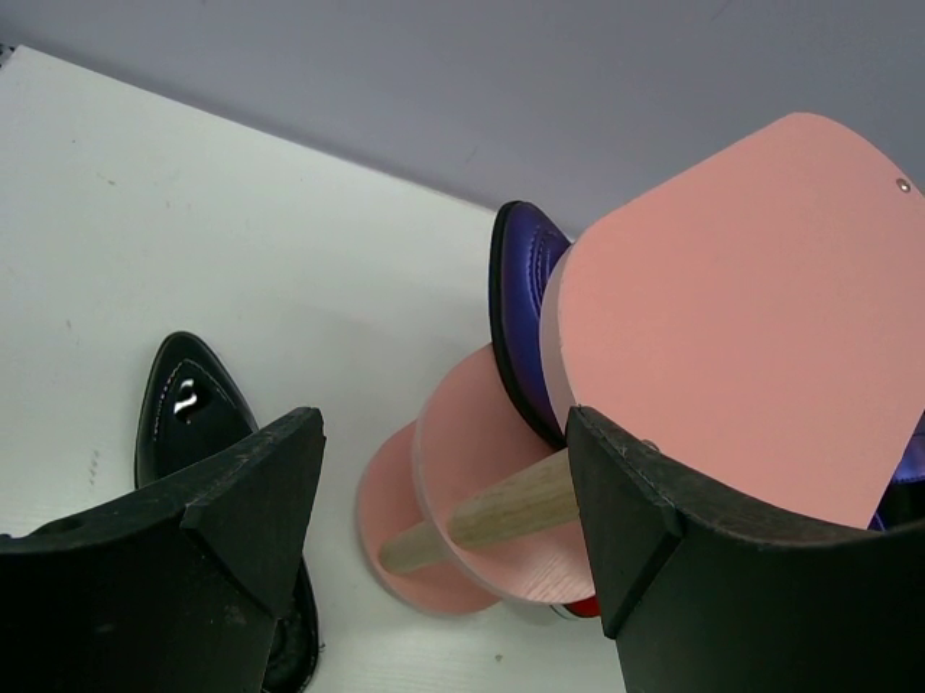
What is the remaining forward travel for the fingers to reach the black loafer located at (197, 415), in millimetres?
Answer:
About 165 mm, forward only.
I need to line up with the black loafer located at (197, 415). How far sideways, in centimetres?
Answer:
20.9 cm to the left.
